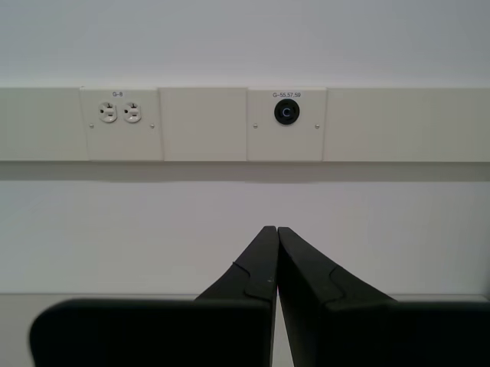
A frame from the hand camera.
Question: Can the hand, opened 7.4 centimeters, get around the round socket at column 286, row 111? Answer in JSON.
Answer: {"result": true}

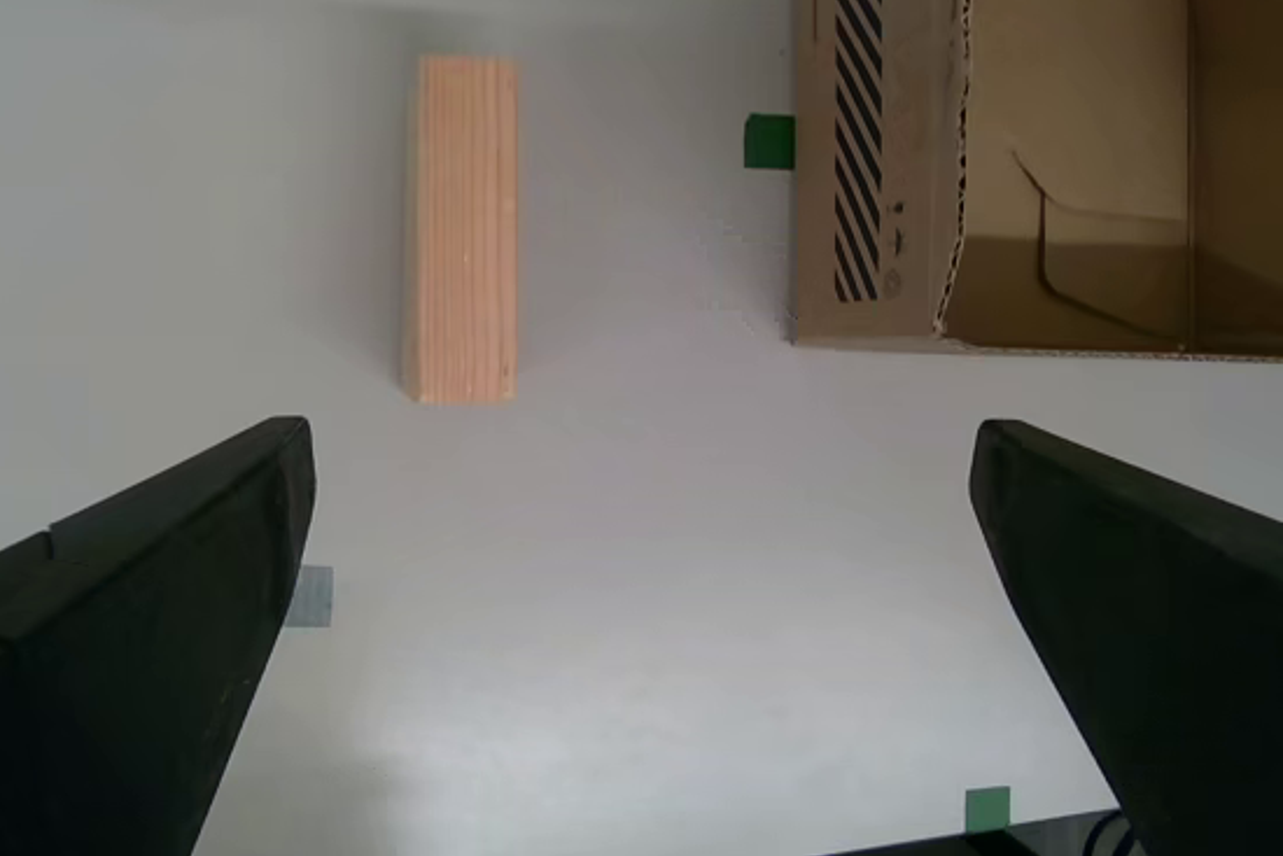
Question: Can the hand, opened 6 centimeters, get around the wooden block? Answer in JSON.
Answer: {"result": true}

